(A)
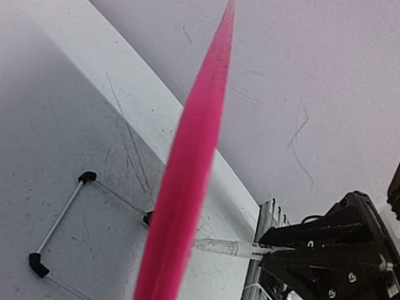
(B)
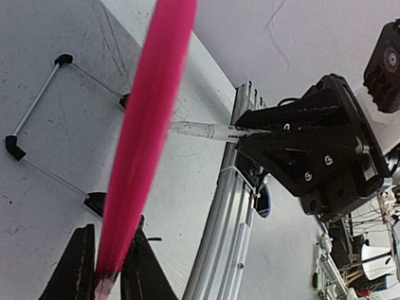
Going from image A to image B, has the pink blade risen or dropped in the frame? risen
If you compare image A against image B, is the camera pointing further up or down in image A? up
